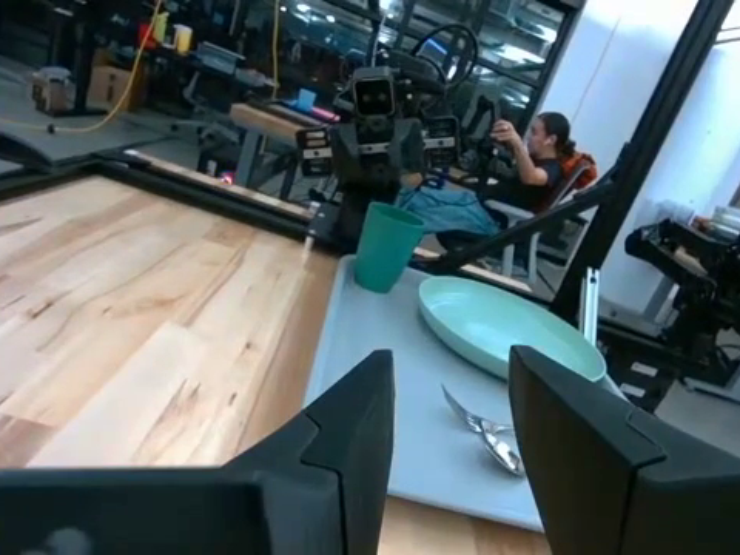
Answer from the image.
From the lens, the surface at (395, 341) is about 55 cm away.
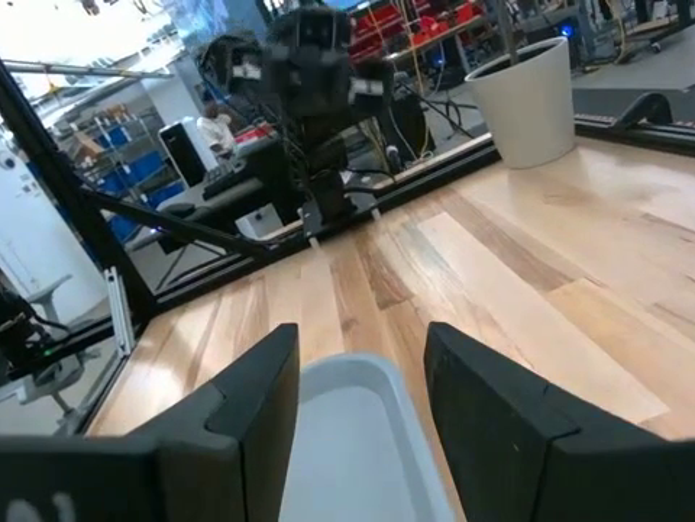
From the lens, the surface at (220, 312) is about 67 cm away.
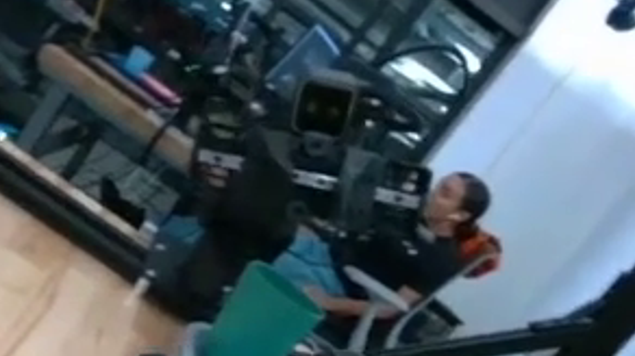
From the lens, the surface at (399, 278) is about 251 cm away.
